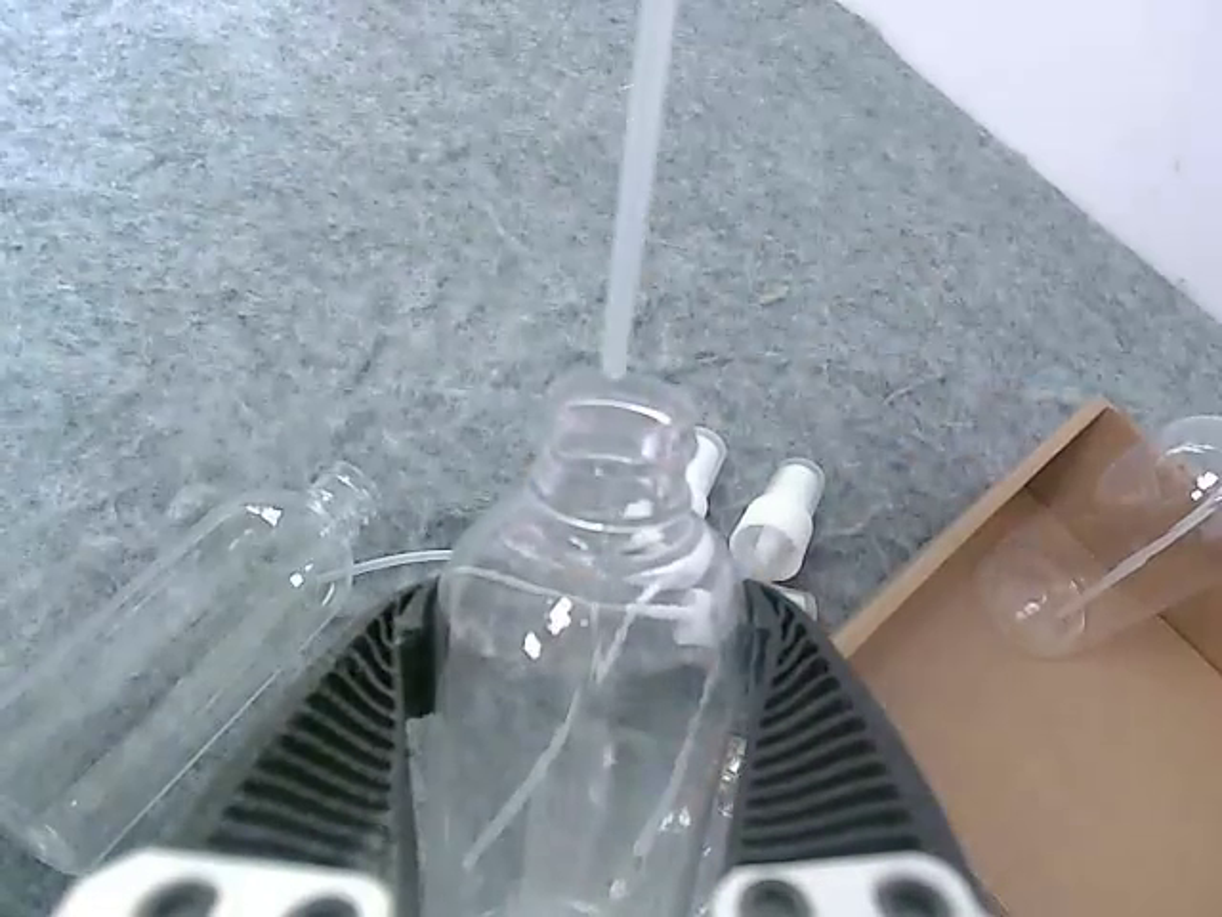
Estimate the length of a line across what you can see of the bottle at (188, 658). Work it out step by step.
Actual size ≈ 5.1 cm
Edge pixels: (122, 593), (244, 713)
Size in the image = √((244 − 122)² + (713 − 593)²) = 171 px
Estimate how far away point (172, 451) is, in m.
0.27
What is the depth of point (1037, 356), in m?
0.38
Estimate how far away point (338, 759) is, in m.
0.09
